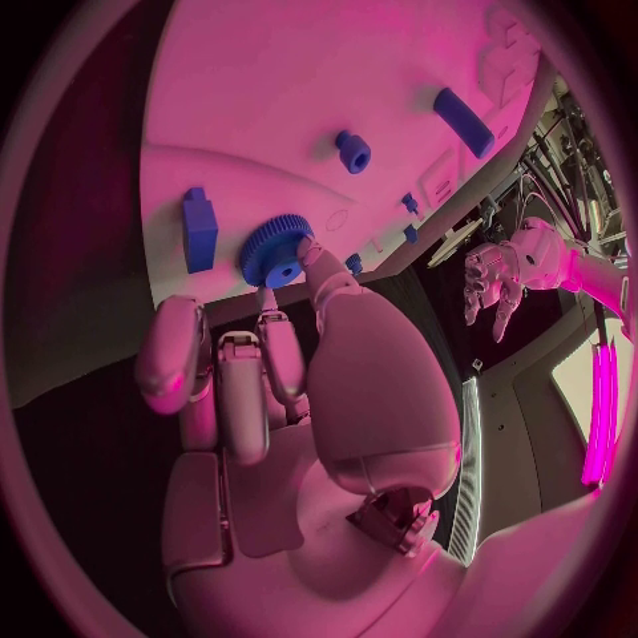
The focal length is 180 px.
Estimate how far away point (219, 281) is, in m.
0.13
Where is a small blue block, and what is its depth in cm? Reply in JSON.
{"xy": [200, 227], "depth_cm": 5.6}
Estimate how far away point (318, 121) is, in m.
0.06
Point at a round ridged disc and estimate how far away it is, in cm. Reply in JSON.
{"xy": [275, 250], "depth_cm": 11.4}
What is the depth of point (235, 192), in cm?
7.8
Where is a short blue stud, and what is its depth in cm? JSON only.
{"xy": [351, 150], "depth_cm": 6.1}
